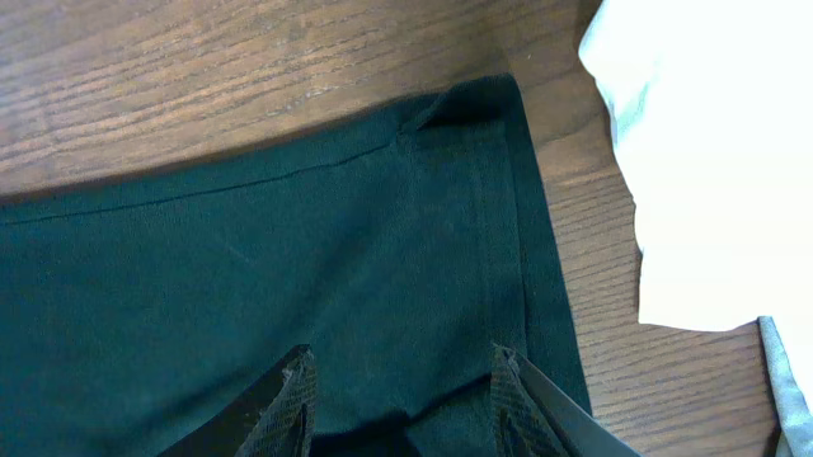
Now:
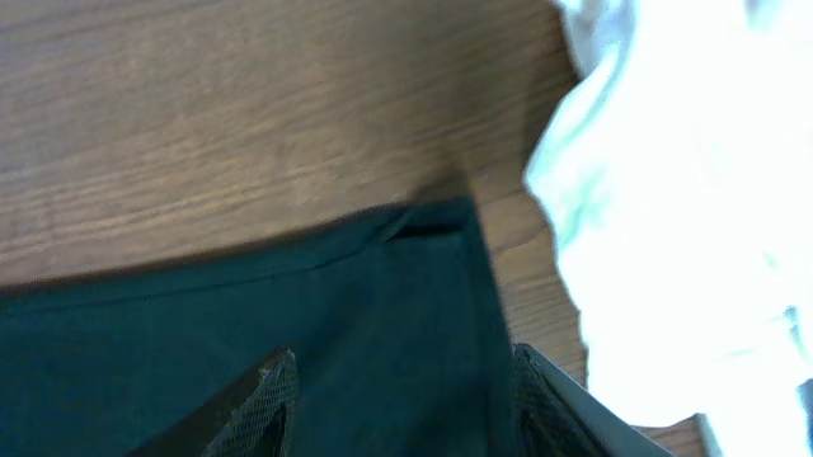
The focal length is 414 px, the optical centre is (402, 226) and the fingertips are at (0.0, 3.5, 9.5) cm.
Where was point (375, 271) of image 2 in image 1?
[405, 165]
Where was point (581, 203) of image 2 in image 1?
[643, 86]
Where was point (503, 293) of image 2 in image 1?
[549, 190]
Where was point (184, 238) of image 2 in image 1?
[194, 136]
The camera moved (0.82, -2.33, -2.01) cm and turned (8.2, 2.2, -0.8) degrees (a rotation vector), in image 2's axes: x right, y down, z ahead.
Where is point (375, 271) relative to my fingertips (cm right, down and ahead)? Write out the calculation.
Match in image 1: (405, 165)
Lens distortion: small
Corrected for the turn = (405, 165) rotated by (-8.2, -2.2, 0.8) degrees = (390, 225)
Parallax in y = 225 − 271 = -46 px
Pixels from centre = 225 − 226 = -1 px
Depth = (focal length × move down − pixels from centre × move ahead) ÷ parallax = (414 × (-2.33) − (-1) × (-2.01)) ÷ (-46) = (-964.62 − 2.01) ÷ (-46) = -966.63 ÷ (-46) = 21.0 cm
Right of the camera = (x − centre x) × depth ÷ focal length = (375 − 402) × 21.0 ÷ 414 = -1.4 cm
Down from the camera = (y − centre y) × depth ÷ focal length = (271 − 226) × 21.0 ÷ 414 = 2.3 cm
From the fingertips = (right, down, depth) − fingertips = (-1.4, 2.3, 21.0) − (0.0, 3.5, 9.5) = (-1.4, -1.2, 11.5) cm
Between the fingers? no
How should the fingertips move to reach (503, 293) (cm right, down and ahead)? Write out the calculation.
Match in image 1: (549, 190)
Lens distortion: small
Corrected for the turn = (549, 190) rotated by (-8.2, -2.2, 0.8) degrees = (531, 251)
Parallax in y = 251 − 293 = -42 px
Pixels from centre = 251 − 226 = 25 px
Depth = (focal length × move down − pixels from centre × move ahead) ÷ parallax = (414 × (-2.33) − 25 × (-2.01)) ÷ (-42) = (-964.62 − (-50.25)) ÷ (-42) = -914.37 ÷ (-42) = 21.8 cm
Right of the camera = (x − centre x) × depth ÷ focal length = (503 − 402) × 21.8 ÷ 414 = 5.3 cm
Down from the camera = (y − centre y) × depth ÷ focal length = (293 − 226) × 21.8 ÷ 414 = 3.5 cm
From the fingertips = (right, down, depth) − fingertips = (5.3, 3.5, 21.8) − (0.0, 3.5, 9.5) = (5.3, 0.0, 12.3) cm
Between the fingers? no
